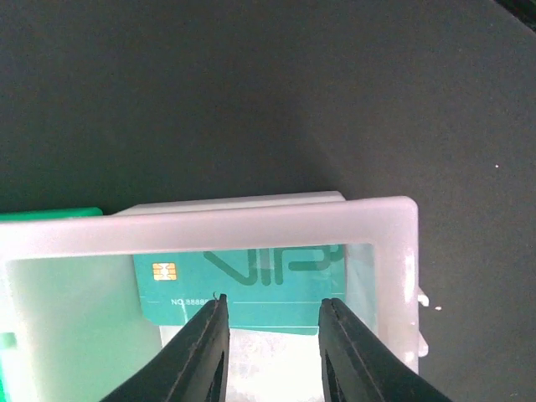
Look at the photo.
> Is the white bin seen at [69, 299] horizontally offset to the right of the gripper? Format: JSON
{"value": false}
> Is the teal credit card more than 0.022 meters distant from the gripper fingertips along a straight line? Format: JSON
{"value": true}
> Moving 0.03 meters along the pointing direction, do the gripper's fingertips undershoot the white bin seen at [69, 299]? Format: JSON
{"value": false}
